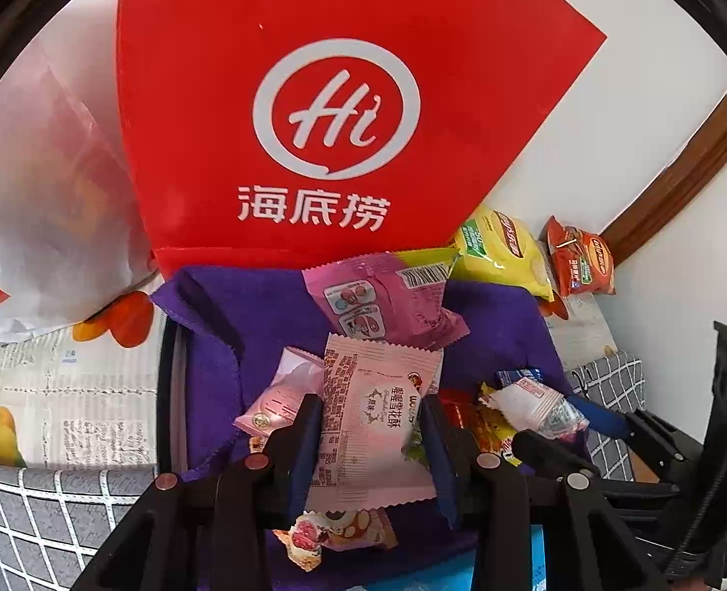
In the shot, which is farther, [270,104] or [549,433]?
[549,433]

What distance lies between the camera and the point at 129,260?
18.6 centimetres

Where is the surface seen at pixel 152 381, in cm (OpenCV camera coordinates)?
(-15.0, 5.7, 17.4)

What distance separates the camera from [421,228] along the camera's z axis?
21.6 centimetres

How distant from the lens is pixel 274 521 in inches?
2.30

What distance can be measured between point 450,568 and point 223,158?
0.845ft

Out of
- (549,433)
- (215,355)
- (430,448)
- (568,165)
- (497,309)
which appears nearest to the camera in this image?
(430,448)

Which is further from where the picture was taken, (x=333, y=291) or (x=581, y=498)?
(x=333, y=291)

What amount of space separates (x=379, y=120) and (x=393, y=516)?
9.35 inches

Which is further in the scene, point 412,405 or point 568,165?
point 568,165

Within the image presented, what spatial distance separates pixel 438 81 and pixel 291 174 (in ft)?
0.31

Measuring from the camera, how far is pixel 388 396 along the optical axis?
0.11 meters

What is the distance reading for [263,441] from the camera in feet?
0.51

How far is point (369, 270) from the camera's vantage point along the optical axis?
19.0 cm

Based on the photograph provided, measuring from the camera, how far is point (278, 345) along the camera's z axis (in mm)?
214

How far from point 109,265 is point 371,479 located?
8.73 inches

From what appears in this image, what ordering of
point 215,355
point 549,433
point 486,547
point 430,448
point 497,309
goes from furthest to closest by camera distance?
point 497,309 → point 215,355 → point 549,433 → point 430,448 → point 486,547

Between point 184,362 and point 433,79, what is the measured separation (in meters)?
0.22

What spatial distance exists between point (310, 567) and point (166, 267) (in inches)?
8.36

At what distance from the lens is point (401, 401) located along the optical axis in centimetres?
10.6

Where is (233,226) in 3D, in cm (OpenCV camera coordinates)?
(-8.4, -4.6, 18.4)

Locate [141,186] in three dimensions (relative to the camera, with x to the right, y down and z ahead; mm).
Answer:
(-127, -66, 135)

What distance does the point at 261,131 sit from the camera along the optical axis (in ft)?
0.44
